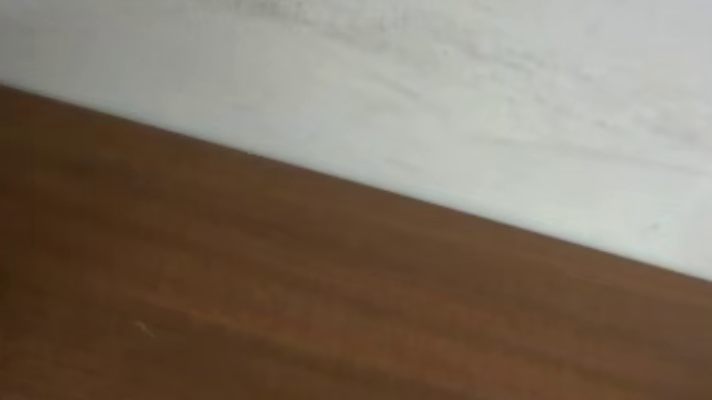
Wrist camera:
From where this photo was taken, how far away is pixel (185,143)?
Approximately 47.6 centimetres.
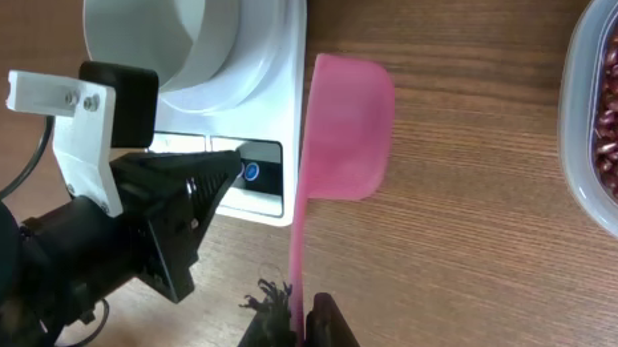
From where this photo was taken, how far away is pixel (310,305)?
Approximately 32.2 centimetres.
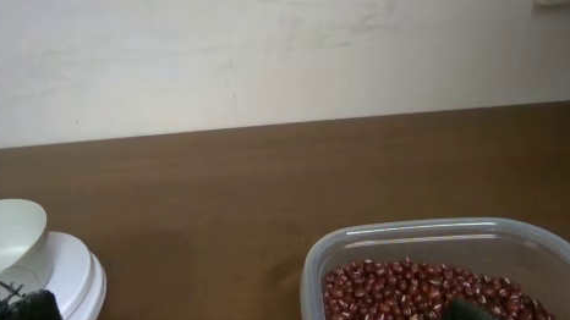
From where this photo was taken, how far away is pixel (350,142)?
Approximately 55.4 centimetres.
